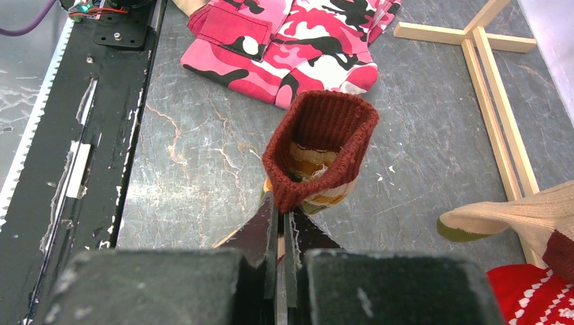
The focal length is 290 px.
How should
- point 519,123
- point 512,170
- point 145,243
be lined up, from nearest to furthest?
point 145,243 < point 512,170 < point 519,123

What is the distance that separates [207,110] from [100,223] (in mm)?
194

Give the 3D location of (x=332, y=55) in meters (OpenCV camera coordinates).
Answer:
(0.072, -0.166, 0.448)

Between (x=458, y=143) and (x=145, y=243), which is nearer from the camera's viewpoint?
(x=145, y=243)

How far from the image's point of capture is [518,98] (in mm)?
511

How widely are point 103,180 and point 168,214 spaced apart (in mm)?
90

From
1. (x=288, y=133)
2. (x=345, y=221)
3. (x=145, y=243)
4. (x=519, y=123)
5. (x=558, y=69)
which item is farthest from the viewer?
(x=558, y=69)

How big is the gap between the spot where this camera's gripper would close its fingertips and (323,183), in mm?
48

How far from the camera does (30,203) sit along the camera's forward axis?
33.1cm

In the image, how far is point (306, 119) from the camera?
0.131 m

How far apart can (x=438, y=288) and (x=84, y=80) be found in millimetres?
487

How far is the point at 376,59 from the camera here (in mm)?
497

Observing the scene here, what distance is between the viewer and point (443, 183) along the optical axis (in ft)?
1.387

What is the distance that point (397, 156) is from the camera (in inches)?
16.92

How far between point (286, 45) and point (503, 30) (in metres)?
0.464

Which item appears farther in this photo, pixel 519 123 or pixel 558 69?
pixel 558 69

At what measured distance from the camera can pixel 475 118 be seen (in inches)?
18.87

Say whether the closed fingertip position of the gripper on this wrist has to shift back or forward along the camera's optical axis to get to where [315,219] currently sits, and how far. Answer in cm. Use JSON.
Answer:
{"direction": "forward", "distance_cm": 22.6}

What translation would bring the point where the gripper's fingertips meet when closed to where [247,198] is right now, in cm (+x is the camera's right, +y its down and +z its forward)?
(-4.7, 2.8, 22.4)

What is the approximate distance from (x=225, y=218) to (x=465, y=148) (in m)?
0.376

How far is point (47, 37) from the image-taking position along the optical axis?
418mm

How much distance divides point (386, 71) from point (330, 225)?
0.284 m

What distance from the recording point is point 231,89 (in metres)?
0.421

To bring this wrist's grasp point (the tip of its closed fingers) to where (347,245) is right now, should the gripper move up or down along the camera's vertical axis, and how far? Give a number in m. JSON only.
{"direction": "down", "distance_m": 0.086}

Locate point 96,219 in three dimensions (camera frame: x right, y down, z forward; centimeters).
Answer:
(-22.0, 6.5, 33.8)

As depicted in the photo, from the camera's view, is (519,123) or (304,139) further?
(519,123)

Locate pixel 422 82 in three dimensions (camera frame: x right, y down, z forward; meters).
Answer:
(0.231, -0.137, 0.492)
